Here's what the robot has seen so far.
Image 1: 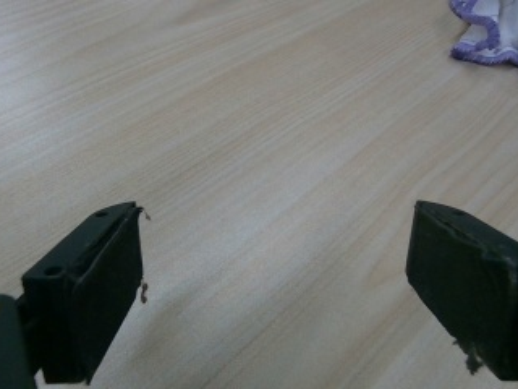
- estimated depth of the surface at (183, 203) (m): 0.140
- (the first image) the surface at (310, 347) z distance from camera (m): 0.116
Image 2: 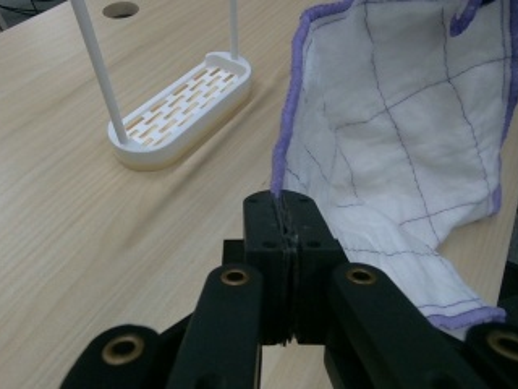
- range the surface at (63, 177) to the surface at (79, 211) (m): 0.043
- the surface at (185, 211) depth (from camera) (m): 0.279
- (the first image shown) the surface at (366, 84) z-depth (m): 0.193
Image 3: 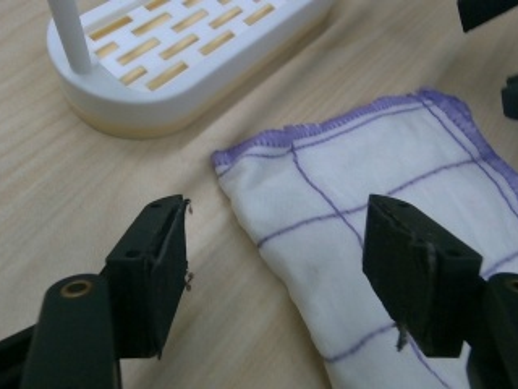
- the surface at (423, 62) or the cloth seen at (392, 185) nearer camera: cloth seen at (392, 185)
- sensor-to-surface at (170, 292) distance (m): 0.083
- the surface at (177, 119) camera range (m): 0.145
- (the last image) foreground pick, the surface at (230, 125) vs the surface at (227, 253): surface at (227, 253)
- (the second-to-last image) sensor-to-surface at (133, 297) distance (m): 0.234
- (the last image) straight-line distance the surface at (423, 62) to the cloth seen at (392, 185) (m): 0.091
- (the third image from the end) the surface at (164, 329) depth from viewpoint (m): 0.114
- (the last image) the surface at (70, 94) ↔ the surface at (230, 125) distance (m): 0.067
